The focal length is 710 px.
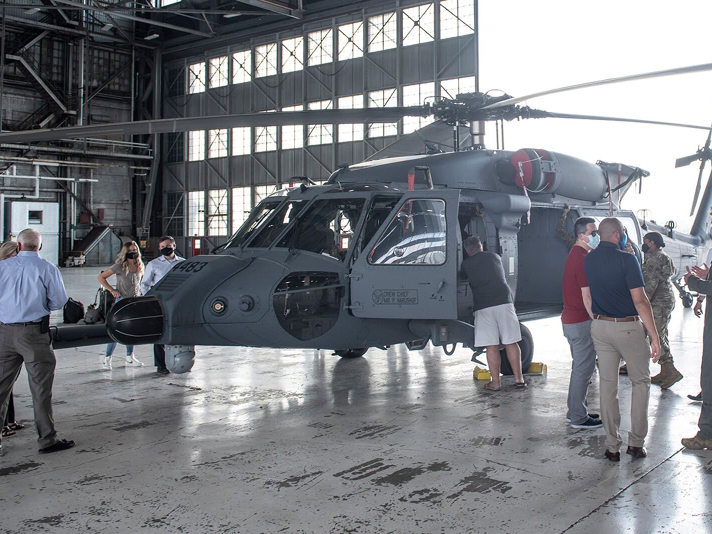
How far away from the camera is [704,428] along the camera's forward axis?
5.20 m

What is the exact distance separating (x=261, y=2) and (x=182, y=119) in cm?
2298

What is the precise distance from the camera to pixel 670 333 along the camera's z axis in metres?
11.7

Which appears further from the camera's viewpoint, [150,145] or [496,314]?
[150,145]

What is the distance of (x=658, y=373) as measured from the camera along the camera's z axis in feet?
26.1

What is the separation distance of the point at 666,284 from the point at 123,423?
5598 millimetres

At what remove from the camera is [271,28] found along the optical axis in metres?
31.7

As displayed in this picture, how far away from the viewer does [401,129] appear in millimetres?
27809

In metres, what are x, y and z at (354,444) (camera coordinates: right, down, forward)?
(-0.01, 1.37, 5.53)

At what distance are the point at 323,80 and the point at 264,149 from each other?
4.23 m

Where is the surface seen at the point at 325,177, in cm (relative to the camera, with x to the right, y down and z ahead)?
(-131, -385, 3070)

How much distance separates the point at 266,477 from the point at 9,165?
31205mm

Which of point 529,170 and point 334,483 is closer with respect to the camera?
point 334,483

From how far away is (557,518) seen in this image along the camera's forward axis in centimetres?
397

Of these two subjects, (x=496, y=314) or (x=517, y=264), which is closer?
(x=496, y=314)

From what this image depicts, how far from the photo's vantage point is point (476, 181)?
802 centimetres

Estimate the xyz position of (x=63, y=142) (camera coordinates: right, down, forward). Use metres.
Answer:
(-13.87, -5.89, 34.22)

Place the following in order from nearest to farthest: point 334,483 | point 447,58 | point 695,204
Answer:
point 334,483 → point 695,204 → point 447,58

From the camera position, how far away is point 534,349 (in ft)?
33.6

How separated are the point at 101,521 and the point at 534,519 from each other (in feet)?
7.97

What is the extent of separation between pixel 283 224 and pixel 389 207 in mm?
1086

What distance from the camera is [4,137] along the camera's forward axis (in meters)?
6.21

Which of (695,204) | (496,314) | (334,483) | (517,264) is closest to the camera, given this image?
(334,483)
